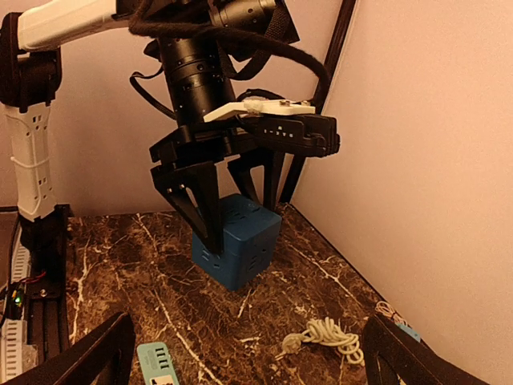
Q1. Which way, right or left in the camera's view, would the teal power strip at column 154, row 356 move if kicked on the side turned away from the blue cube socket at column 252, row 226?
A1. right

Q2. Packing a shelf left to right in the order shown in the photo, does the teal power strip go in before or after the blue cube socket?
A2. before

Q3. A horizontal line sweeps down the photo from the top edge. Which of the teal power strip or the blue cube socket does it touch first?
A3. the blue cube socket

